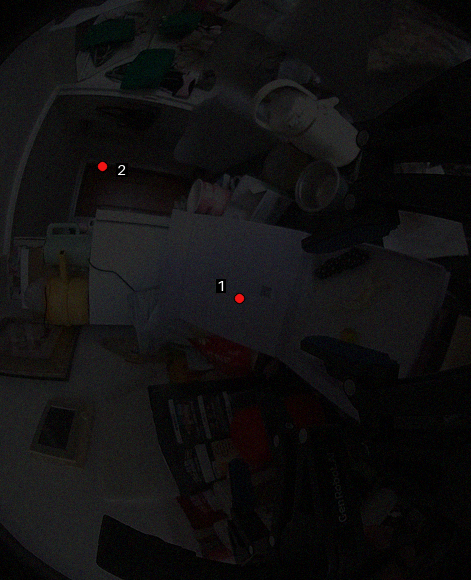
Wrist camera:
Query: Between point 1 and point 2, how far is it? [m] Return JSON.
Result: {"answer_m": 3.854}
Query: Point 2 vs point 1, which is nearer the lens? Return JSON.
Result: {"answer": "point 1"}
